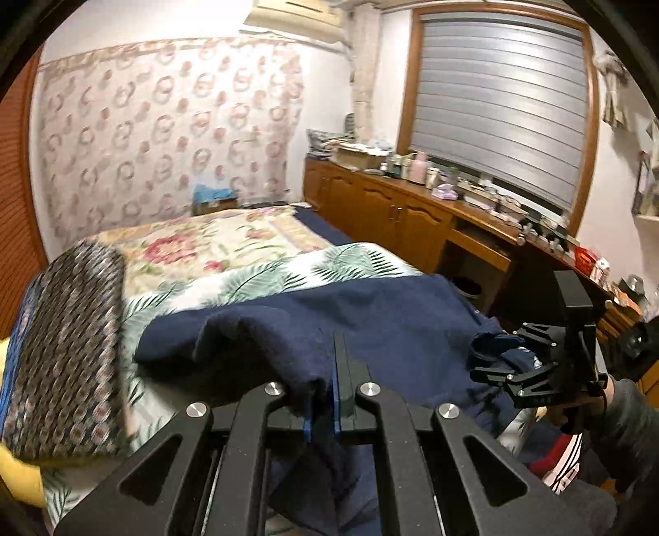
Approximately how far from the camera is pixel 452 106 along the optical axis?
4.236 ft

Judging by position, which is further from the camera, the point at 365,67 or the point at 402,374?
the point at 365,67

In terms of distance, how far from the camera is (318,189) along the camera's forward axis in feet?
6.683

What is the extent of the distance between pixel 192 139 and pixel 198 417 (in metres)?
1.959

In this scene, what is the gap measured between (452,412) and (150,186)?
200.6cm

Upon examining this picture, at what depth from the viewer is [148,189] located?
4.717 ft

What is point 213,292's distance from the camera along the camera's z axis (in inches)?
13.33

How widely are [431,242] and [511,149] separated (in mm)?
836

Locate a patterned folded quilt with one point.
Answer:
(66, 338)

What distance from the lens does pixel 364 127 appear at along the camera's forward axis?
1802mm

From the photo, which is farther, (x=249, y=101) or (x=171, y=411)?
(x=249, y=101)

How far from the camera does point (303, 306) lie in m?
0.329

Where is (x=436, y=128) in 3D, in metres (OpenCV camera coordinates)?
(0.813, -1.083, 1.473)

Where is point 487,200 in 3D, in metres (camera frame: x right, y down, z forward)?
(1.013, -0.483, 1.292)

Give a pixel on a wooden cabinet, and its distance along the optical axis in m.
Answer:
(412, 222), 1.381 m

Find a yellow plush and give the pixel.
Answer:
(16, 482)

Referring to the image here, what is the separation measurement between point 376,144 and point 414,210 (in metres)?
0.799

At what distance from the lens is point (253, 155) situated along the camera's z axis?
5.825ft

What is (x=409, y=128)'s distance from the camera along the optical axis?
5.354ft

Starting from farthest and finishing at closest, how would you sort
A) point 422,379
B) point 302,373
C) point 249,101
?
point 249,101 > point 422,379 > point 302,373
